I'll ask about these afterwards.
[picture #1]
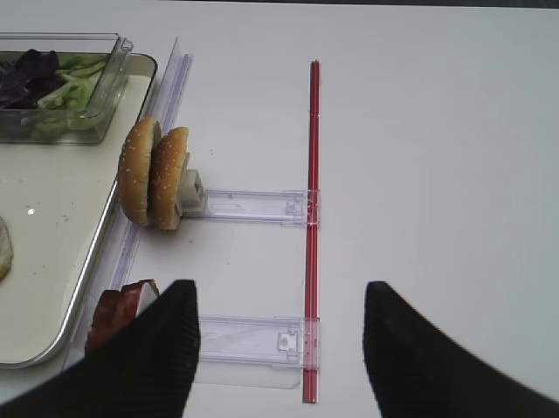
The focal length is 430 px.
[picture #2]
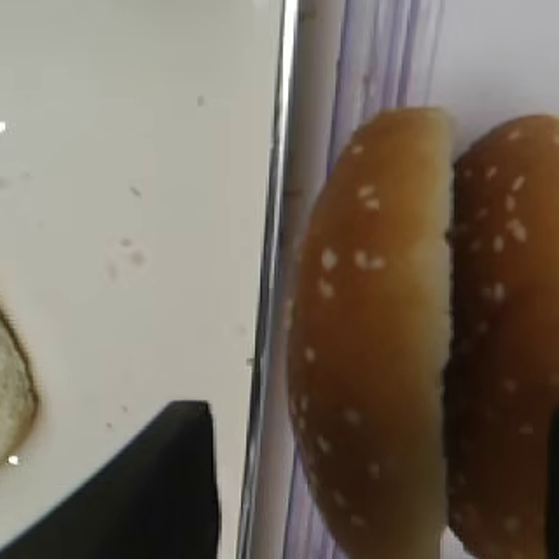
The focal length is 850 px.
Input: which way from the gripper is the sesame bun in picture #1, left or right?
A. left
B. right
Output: A
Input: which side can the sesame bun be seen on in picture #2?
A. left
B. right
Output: B
